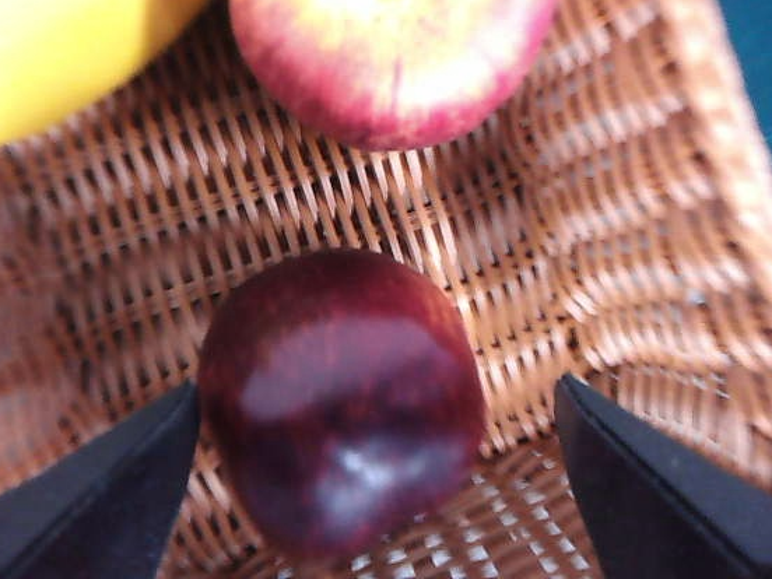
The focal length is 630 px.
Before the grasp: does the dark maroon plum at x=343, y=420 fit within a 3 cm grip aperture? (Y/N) N
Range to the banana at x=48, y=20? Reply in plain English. 12.4 cm, roughly.
